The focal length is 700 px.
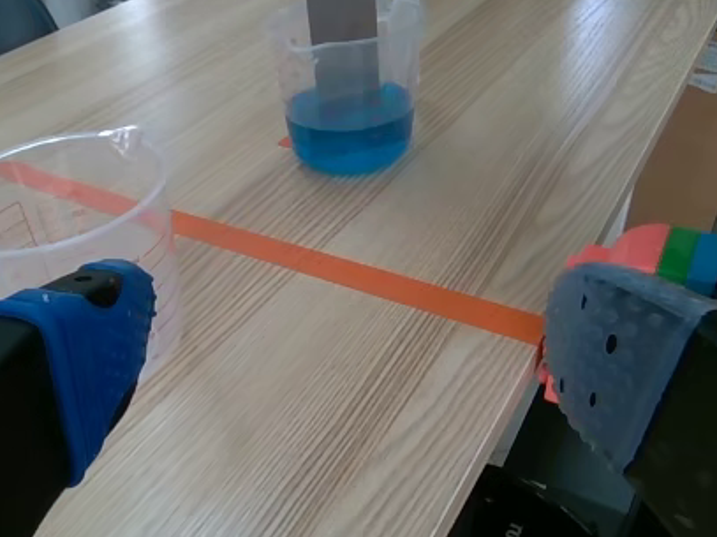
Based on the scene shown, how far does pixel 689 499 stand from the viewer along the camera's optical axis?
95 millimetres

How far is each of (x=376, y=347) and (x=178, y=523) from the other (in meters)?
0.115

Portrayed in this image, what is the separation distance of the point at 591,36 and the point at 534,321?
389 mm

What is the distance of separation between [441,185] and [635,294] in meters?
0.320

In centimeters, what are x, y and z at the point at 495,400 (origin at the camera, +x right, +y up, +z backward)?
(5.4, -5.3, -27.9)

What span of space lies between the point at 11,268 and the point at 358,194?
229 millimetres

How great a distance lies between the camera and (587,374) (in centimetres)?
11.7

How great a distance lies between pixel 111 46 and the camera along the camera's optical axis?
676 millimetres

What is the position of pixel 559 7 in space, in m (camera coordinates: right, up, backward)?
(0.187, 0.245, -0.686)

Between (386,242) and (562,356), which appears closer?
(562,356)

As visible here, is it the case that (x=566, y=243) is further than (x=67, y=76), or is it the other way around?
(x=67, y=76)

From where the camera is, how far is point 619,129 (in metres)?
0.470

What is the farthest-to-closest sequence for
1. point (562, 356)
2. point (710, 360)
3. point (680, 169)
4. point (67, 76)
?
point (680, 169) > point (67, 76) > point (562, 356) > point (710, 360)

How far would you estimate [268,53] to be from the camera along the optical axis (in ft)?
2.056

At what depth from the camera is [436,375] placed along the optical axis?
0.291 meters

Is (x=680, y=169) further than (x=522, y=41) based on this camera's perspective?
Yes

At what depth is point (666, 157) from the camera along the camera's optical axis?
2.815 ft

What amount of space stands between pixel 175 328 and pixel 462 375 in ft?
0.416

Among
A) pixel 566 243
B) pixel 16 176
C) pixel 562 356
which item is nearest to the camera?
pixel 562 356

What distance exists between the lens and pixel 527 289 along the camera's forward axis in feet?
1.104

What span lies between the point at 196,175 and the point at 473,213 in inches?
7.02

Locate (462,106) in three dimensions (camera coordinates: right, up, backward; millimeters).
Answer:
(73, 116, -513)

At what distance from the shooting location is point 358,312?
0.326 m
